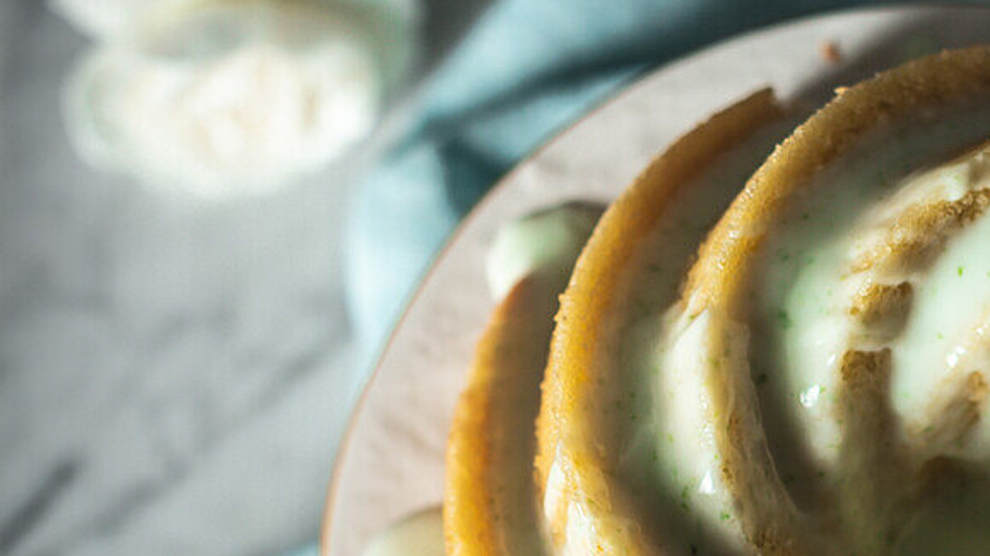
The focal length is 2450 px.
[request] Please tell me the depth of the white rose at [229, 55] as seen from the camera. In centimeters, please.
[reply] 61 cm
